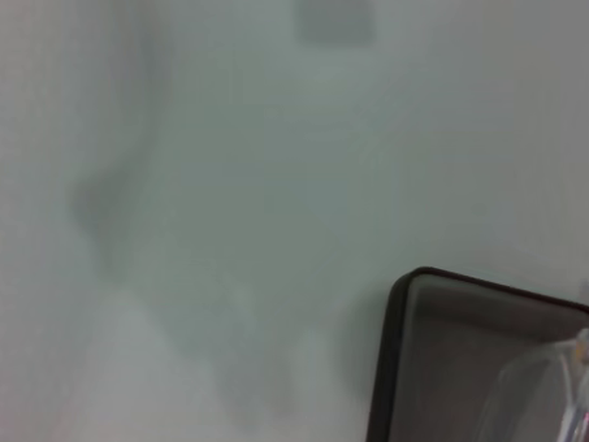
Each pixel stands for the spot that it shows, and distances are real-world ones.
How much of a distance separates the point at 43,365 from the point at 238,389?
0.058 metres

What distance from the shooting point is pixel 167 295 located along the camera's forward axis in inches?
9.42

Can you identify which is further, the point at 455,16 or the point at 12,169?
the point at 455,16

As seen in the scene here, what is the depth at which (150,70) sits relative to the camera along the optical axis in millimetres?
255

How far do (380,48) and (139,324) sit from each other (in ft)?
0.411

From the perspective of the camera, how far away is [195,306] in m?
0.241

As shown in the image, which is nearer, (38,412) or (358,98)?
(38,412)

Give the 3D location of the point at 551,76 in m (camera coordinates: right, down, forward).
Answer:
(0.092, -0.052, 0.288)

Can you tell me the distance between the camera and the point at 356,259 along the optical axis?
0.256 m

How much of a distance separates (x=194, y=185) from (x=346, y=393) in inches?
3.19

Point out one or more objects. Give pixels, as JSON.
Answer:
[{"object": "clear glasses", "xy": [551, 432]}]

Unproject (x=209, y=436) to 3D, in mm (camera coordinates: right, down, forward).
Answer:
(-25, 64, 233)

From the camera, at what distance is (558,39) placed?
0.293 meters

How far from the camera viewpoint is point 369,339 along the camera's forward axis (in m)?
0.251

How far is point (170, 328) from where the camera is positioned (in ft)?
0.780

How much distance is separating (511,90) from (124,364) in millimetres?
164

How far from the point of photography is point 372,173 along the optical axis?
26.4 centimetres
